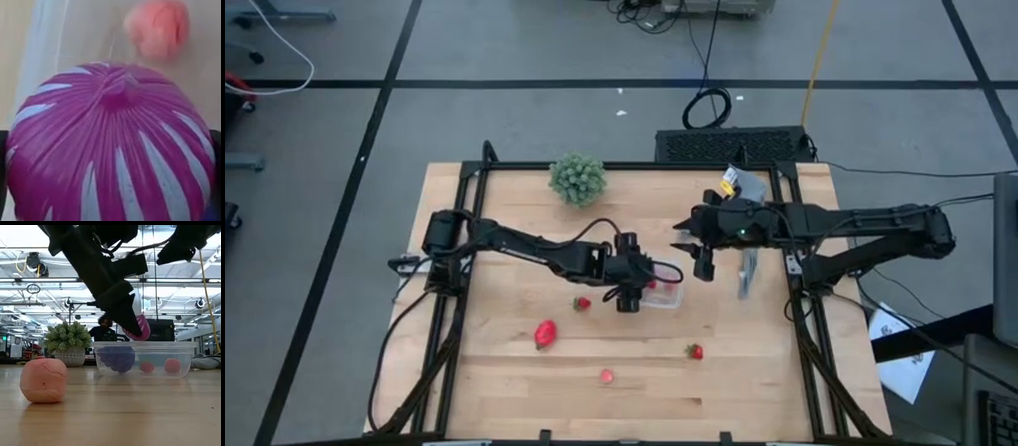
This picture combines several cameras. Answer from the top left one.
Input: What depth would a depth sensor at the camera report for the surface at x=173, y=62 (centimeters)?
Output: 18.7 centimetres
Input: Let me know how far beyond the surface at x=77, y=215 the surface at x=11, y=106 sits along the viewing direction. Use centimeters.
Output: 12.0 centimetres
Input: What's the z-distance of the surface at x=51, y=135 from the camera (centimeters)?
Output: 8.6 centimetres
